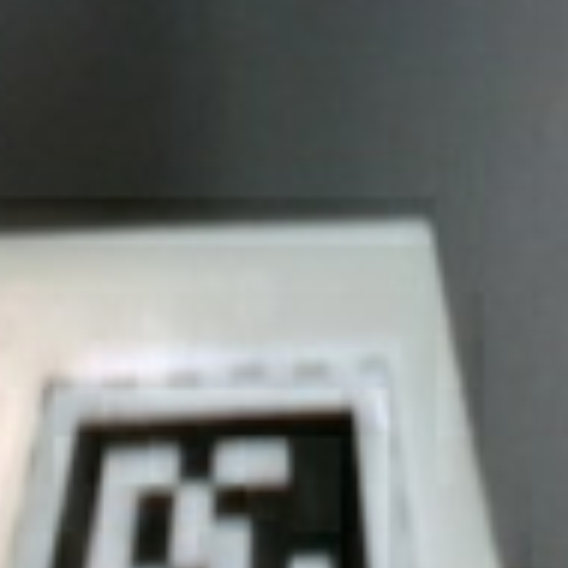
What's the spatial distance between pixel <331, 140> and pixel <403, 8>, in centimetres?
1.4 cm
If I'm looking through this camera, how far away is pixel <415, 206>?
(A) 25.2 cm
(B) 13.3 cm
(B) 13.3 cm
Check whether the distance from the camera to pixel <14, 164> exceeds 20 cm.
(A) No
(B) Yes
(A) No
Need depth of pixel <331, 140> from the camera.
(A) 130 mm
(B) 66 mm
(A) 130 mm
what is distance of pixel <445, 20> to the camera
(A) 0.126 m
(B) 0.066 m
(A) 0.126 m
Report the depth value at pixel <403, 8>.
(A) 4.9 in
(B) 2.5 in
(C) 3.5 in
(A) 4.9 in
